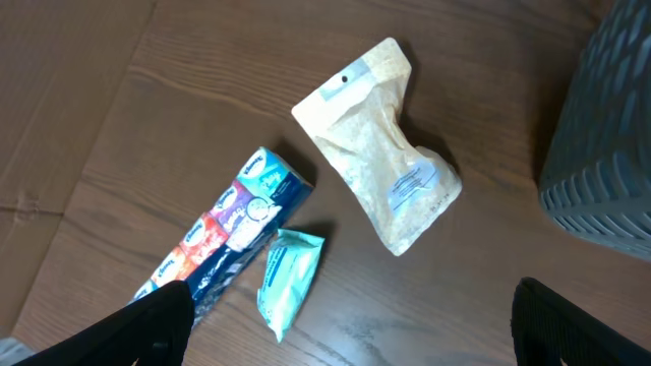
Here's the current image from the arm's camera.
Query: sideways offset the teal packet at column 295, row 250 vs gripper
In cm, please. Positive means right.
Result: -3.7
Query: how far in front of the tool tip is the beige pouch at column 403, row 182, along the approach
In cm, please.
Result: 25.4
Query: How far should the end effector advance along its axis to be level with the colourful tissue pack at column 229, row 234? In cm, please.
Result: 24.8
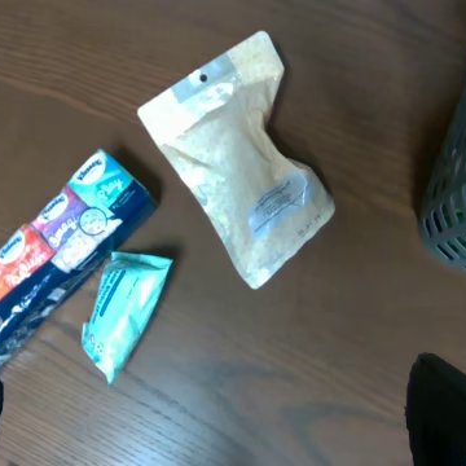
Query: sideways offset the beige pouch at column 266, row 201 vs gripper
In cm, please. Count right as positive.
Result: +8.8
Query: how far in front of the tool tip is the teal packet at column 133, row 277, along the approach
In cm, please.
Result: 26.5
Query: How far should the end effector advance along its axis to be level with the beige pouch? In cm, please.
Result: 29.9
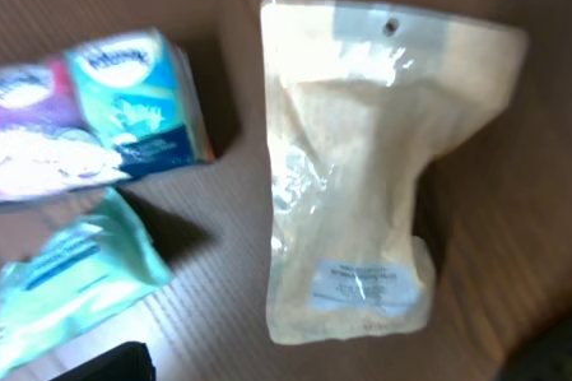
Query: sideways offset the colourful tissue pack at column 74, row 120 vs gripper
In cm, please. Count right as positive.
Result: -14.4
Query: how far in front of the tool tip is the beige pouch, along the approach
In cm, please.
Result: 20.3
Query: How far should the end effector advance along its axis to be level with the colourful tissue pack at column 74, row 120? In cm, please.
Result: 14.6
